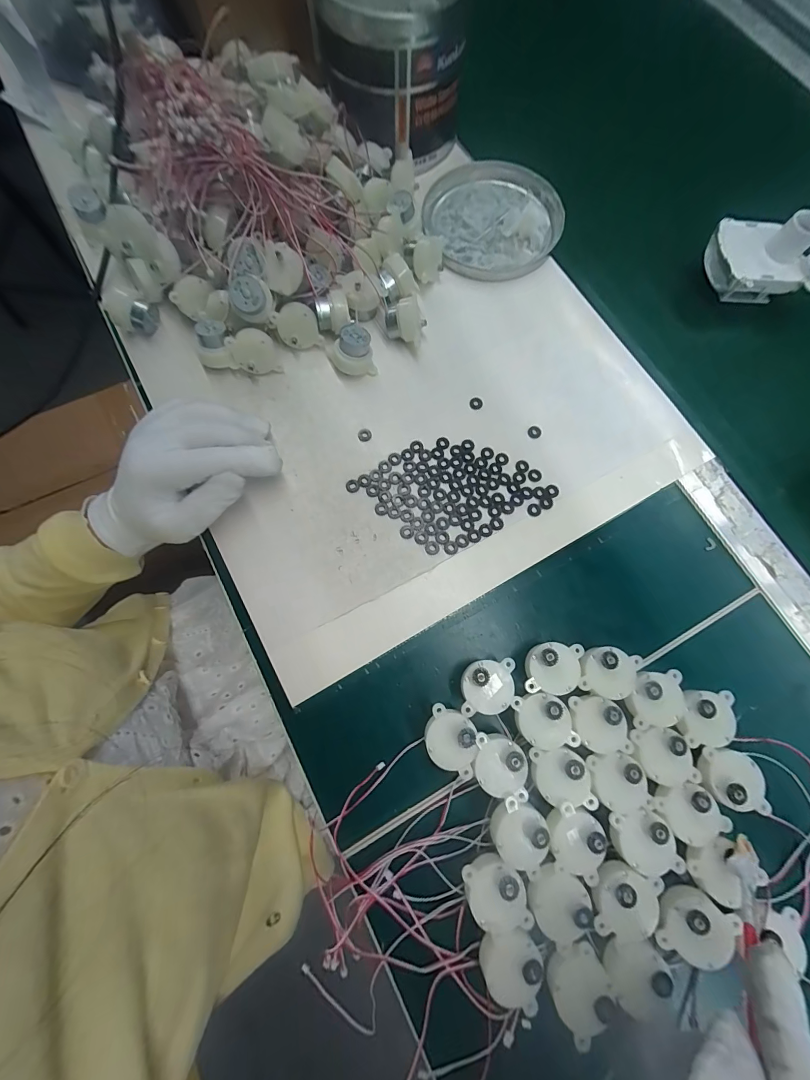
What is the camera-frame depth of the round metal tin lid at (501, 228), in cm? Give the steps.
Edge pixels: (421, 220), (565, 220)
Real size across the line of sight ≈ 13.6 cm
Size in pixels = 565 - 421 = 144 px
Focal length ≈ 380 px
Distance from the camera = focal length * real size / size in pixels = 380 * 13.6 / 144 = 35.9 cm
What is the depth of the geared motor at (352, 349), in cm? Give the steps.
Edge pixels: (352, 321), (352, 377)
Real size across the line of sight ≈ 4.6 cm
Size in pixels = 377 - 321 = 56 px
Distance from the camera = focal length * real size / size in pixels = 380 * 4.6 / 56 = 31.2 cm
